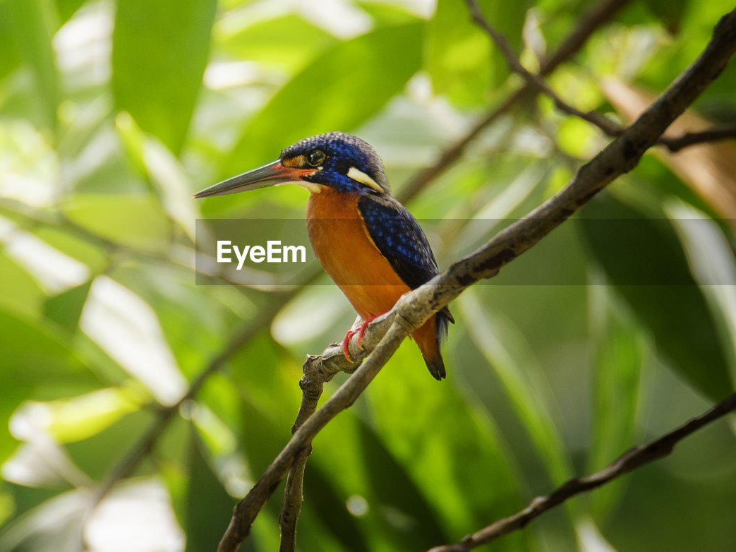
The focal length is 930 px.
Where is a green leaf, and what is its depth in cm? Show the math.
Location: (612, 386)
Opposite edges: (605, 516), (614, 292)
Span in the image = sqrt((614 - 605)**2 + (516 - 292)**2) = 224 px
Actual span ~ 13.1 cm
Distance from the camera = focal length * actual span / span in the image = 930 * 13.1 / 224 = 54.4 cm
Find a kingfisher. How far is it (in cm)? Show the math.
Location: (356, 231)
Opposite edges: (291, 145), (444, 375)
Span in the image = sqrt((444 - 291)**2 + (375 - 145)**2) = 276 px
Actual span ~ 10.1 cm
Distance from the camera = focal length * actual span / span in the image = 930 * 10.1 / 276 = 34.0 cm
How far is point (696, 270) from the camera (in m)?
0.493
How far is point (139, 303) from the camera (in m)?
0.591
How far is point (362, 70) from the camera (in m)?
0.478
